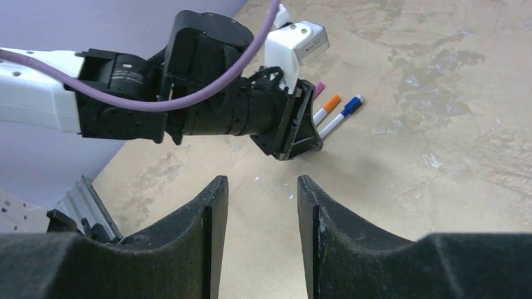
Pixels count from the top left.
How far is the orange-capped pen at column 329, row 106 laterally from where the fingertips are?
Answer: 0.099 m to the right.
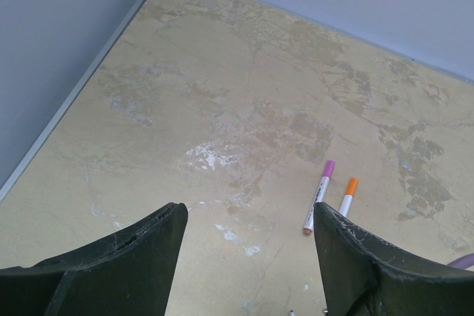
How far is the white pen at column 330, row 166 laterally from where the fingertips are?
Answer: 0.113 m to the right.
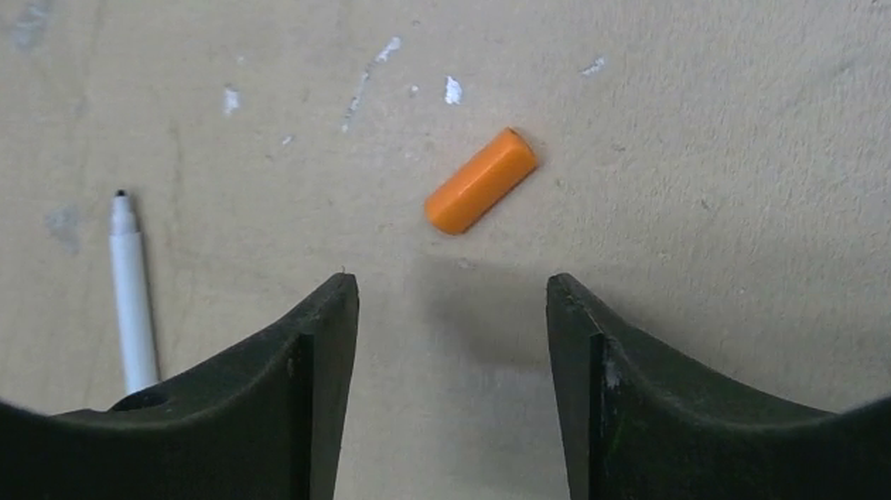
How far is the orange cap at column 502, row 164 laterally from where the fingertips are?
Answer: 0.013 m to the right.
